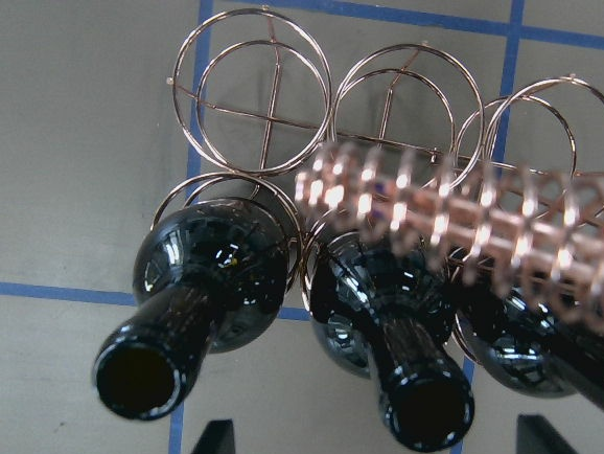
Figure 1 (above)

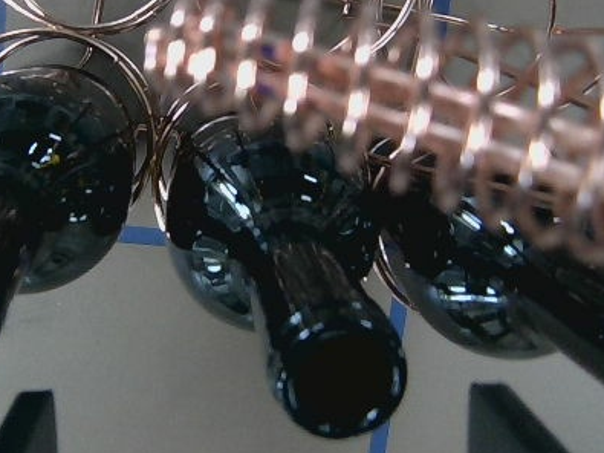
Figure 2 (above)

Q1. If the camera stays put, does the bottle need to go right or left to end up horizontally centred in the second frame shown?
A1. right

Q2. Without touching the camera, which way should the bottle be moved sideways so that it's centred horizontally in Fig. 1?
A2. right

